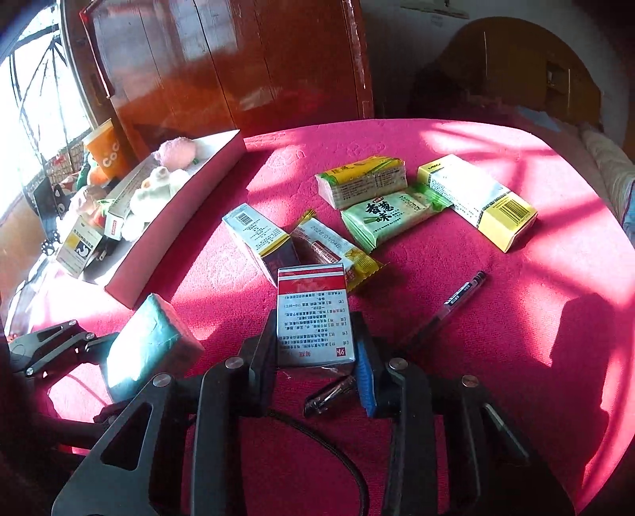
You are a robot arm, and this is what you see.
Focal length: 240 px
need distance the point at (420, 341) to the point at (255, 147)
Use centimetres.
37.2
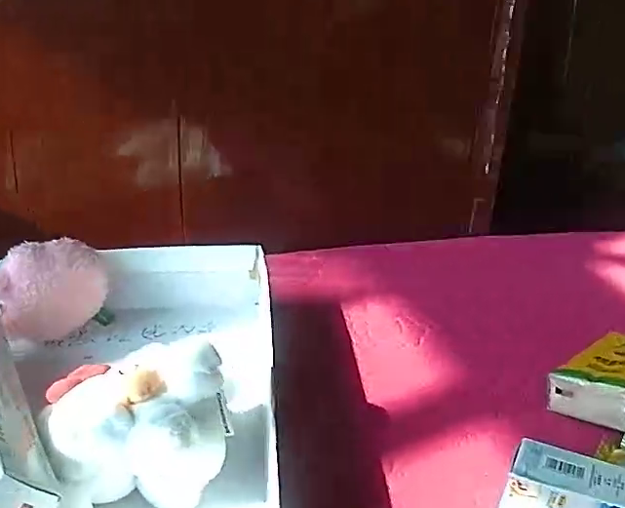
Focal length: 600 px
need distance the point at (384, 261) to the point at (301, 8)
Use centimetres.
20.3
